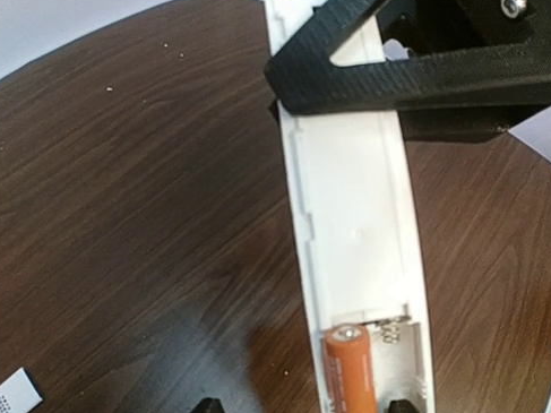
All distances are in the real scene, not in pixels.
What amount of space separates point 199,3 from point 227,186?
405 mm

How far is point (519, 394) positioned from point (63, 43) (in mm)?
698

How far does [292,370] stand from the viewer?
0.24 m

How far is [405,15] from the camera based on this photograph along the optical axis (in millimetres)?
116

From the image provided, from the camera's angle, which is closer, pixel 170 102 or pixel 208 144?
pixel 208 144

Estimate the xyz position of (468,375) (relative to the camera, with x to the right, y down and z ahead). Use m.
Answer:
(0.145, 0.127, 0.242)

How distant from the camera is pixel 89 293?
0.26 metres

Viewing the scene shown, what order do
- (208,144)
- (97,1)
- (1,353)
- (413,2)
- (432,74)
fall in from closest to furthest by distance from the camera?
(432,74), (413,2), (1,353), (208,144), (97,1)

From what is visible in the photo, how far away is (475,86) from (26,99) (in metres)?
0.48

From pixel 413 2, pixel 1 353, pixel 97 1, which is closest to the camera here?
pixel 413 2

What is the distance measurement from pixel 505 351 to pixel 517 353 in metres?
0.01

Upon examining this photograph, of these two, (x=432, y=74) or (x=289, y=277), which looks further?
(x=289, y=277)

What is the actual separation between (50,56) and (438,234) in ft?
1.75

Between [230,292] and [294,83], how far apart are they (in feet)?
0.68

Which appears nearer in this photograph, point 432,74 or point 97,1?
point 432,74

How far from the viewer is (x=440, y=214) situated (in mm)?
337

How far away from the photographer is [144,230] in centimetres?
29.3

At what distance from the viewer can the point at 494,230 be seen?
33.3 cm

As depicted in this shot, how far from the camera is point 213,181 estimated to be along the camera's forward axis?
1.087ft

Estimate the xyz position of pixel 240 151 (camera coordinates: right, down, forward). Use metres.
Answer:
(-0.033, -0.052, 0.357)

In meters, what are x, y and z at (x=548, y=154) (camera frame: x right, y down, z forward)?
(0.408, -0.083, 0.468)

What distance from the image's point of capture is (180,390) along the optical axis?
0.22 m

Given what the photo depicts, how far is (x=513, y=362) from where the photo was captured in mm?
249
